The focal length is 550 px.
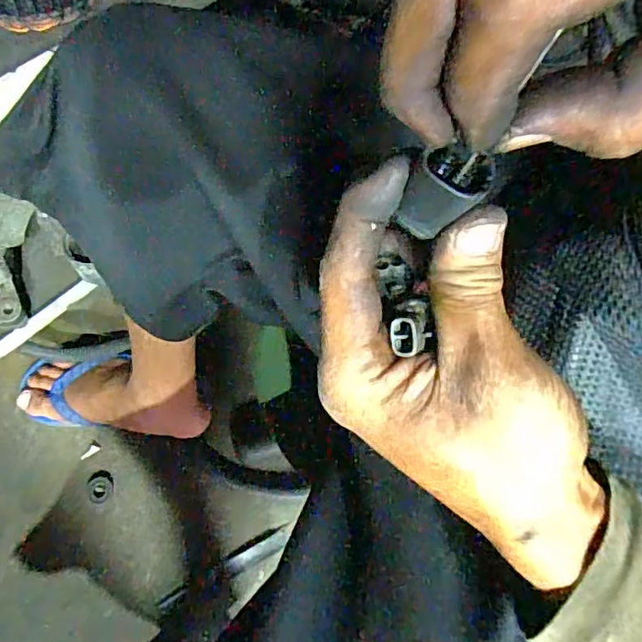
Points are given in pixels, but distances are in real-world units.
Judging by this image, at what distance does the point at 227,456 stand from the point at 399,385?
55.0 centimetres

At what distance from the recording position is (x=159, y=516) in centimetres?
68.8

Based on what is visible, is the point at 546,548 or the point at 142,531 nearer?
the point at 546,548

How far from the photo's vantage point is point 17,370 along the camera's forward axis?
68.0 centimetres

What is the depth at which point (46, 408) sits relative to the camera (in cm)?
66.4

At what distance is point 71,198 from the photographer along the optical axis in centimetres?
40.0

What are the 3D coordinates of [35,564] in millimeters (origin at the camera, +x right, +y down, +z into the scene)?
(-343, 286, 648)

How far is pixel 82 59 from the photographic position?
0.35 meters

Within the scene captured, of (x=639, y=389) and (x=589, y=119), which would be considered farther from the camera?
(x=639, y=389)

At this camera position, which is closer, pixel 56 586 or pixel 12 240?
pixel 12 240

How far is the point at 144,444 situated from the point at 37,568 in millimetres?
182

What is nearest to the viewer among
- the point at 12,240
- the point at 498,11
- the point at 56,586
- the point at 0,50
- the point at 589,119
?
the point at 498,11

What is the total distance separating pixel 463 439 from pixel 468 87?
0.12 metres

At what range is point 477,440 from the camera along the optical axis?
0.20 metres

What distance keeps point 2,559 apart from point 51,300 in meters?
0.32

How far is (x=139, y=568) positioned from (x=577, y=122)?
0.69m

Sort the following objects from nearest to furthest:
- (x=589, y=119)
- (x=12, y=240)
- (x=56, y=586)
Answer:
(x=589, y=119)
(x=12, y=240)
(x=56, y=586)

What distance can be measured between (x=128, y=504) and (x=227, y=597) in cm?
15.7

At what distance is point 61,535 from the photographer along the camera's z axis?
66.3 cm

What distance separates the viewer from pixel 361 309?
0.20 metres

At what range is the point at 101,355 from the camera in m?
0.68

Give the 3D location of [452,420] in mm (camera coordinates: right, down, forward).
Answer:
(42, 31, 198)

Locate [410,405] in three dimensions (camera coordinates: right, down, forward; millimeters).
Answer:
(29, 27, 201)
